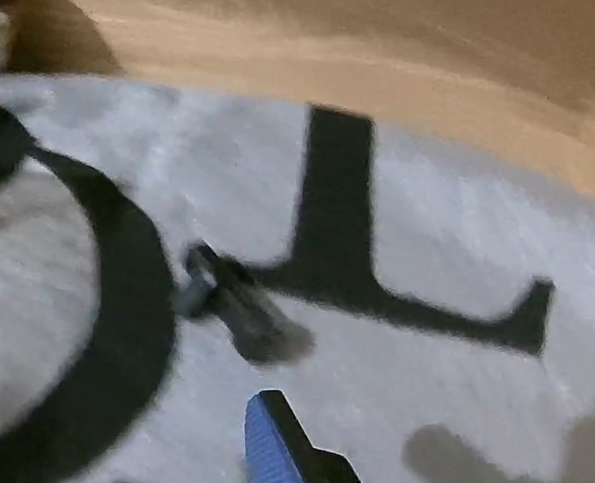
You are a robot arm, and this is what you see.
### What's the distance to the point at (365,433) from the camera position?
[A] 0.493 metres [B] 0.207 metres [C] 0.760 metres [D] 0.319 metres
B

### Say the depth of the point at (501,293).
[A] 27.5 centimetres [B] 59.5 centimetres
A

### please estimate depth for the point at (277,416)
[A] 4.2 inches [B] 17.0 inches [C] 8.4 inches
A

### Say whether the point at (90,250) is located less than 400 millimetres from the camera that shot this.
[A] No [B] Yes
B

